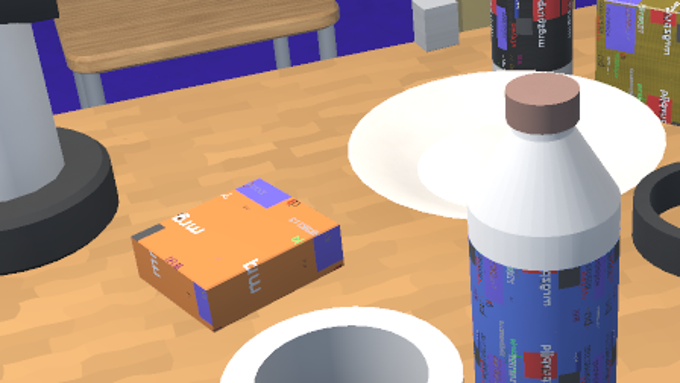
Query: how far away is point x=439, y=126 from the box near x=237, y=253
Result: Roughly 20.5cm in a straight line.
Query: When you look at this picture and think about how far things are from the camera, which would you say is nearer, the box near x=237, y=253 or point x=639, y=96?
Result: Pretty sure it's the box near x=237, y=253.
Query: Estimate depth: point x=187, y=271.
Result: Around 67.2cm.
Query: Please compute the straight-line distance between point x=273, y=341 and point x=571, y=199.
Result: Estimated: 15.4cm.
